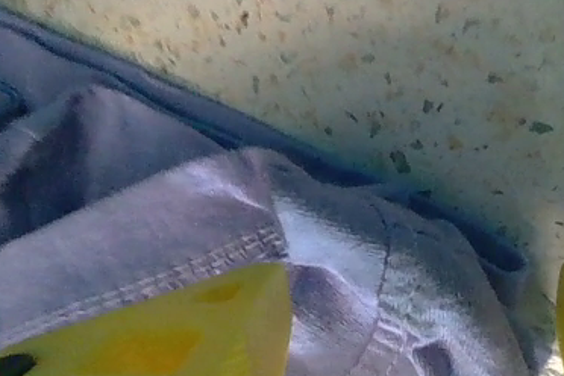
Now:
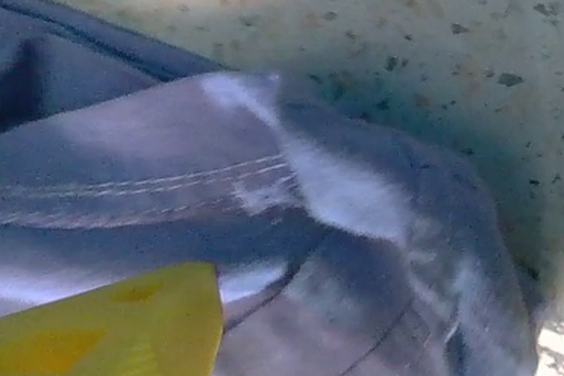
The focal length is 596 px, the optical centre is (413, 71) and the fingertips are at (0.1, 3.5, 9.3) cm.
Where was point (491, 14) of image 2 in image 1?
[526, 66]
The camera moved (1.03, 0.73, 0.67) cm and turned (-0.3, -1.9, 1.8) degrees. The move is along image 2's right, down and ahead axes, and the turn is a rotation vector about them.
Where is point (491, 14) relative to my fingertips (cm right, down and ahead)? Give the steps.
Match in image 1: (526, 66)
Lens distortion: small
Corrected for the turn = (526, 66) rotated by (0.3, 1.9, -1.8) degrees = (546, 59)
Disparity in x = 546 − 491 = 55 px
Pixels from centre = 546 − 413 = 133 px
Depth = (focal length × move right − pixels from centre × move ahead) ÷ disparity = (596 × 1.03 − 133 × 0.67) ÷ 55 = (613.88 − 89.11) ÷ 55 = 524.77 ÷ 55 = 9.5 cm
Right of the camera = (x − centre x) × depth ÷ focal length = (491 − 413) × 9.5 ÷ 596 = 1.2 cm
Down from the camera = (y − centre y) × depth ÷ focal length = (14 − 71) × 9.5 ÷ 596 = -0.9 cm
Offset = (right, down, depth) − fingertips = (1.2, -0.9, 9.5) − (0.1, 3.5, 9.3) = (1.1, -4.4, 0.2) cm
Is that point where the fingertips would close? no
